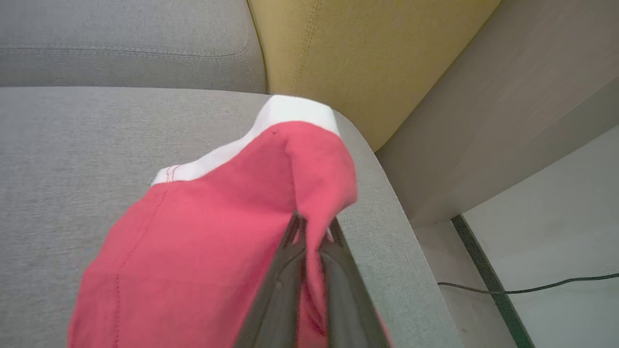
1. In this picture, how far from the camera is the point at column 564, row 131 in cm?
35.1 centimetres
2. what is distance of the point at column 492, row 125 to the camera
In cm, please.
39.0 centimetres
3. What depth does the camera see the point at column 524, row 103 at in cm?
34.4 centimetres
